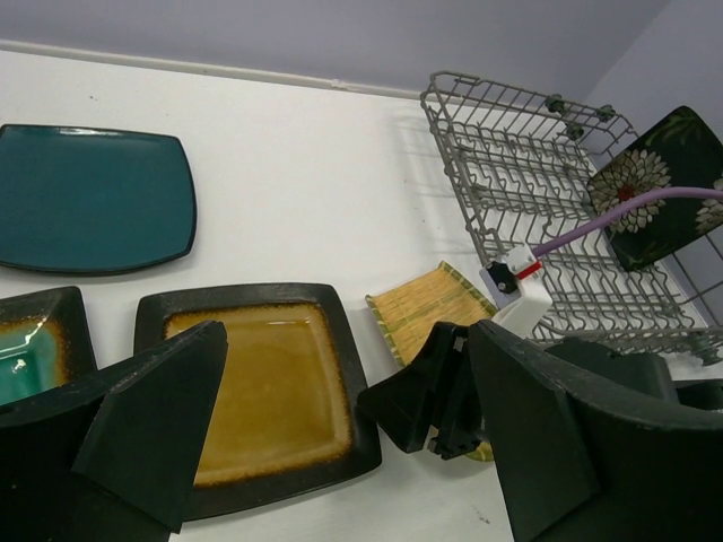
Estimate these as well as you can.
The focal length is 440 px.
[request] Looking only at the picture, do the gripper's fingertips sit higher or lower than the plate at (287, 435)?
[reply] Higher.
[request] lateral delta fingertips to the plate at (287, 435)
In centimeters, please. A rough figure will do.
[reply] Left by 6 centimeters.
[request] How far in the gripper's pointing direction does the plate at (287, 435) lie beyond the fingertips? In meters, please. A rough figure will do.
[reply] Roughly 0.05 meters.
